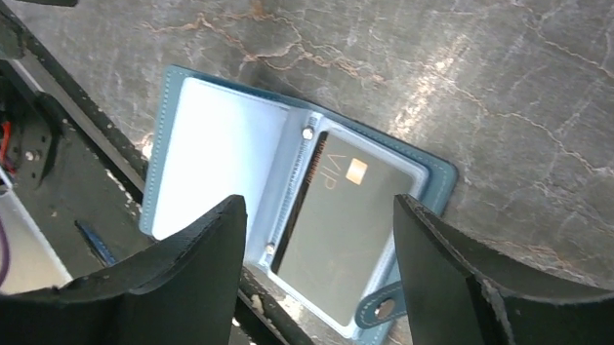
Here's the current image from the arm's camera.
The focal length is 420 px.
As the frame is displayed, does the card holder at [231, 147] sit down or up from the grey VIP card?
1: down
2: up
Answer:
2
In this wrist-camera shot, is the card holder at [231, 147] to the right or the left of the grey VIP card?
1: left
2: right
Answer:
1
I need to know whether the grey VIP card is too wide for fingers that open to 3 inches. Is it?
1: Yes
2: No
Answer:
2
